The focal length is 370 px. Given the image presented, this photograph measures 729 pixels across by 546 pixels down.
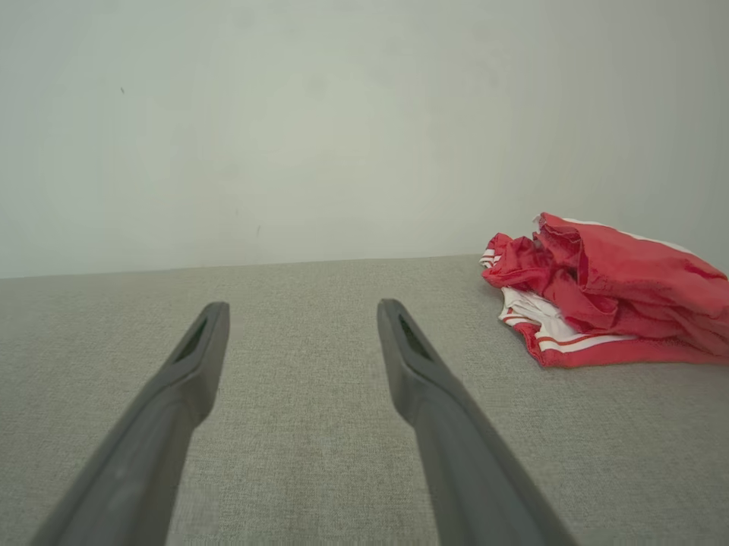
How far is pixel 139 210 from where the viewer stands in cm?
63.0

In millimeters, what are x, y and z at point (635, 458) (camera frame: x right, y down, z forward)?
(160, 110, 225)

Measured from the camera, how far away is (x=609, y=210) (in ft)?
2.19

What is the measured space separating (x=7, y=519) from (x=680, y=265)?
0.52m

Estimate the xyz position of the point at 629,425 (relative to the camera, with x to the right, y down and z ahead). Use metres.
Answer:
(0.169, 0.098, 0.246)

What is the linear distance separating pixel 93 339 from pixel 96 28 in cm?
50.5

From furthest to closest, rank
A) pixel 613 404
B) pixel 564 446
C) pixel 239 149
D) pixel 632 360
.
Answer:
pixel 239 149 → pixel 632 360 → pixel 613 404 → pixel 564 446

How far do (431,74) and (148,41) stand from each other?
1.395ft

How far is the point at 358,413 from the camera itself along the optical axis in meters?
0.24

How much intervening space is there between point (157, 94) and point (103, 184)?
18.9cm

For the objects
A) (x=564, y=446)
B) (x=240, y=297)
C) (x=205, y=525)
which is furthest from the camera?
(x=240, y=297)

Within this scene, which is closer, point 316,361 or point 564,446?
point 564,446

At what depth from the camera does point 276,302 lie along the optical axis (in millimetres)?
377

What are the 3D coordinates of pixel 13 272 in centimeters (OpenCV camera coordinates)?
(-71.6, -0.5, 66.2)

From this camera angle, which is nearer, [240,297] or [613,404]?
[613,404]

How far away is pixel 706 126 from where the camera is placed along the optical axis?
0.61 meters

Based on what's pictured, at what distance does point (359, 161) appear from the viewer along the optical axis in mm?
620

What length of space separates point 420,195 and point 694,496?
0.52 m

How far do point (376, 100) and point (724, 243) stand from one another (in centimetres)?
64.9

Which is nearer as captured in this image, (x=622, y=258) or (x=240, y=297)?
(x=622, y=258)

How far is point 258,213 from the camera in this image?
2.116 feet

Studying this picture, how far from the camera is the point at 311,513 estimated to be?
7.37 inches

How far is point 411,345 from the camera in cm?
9.6
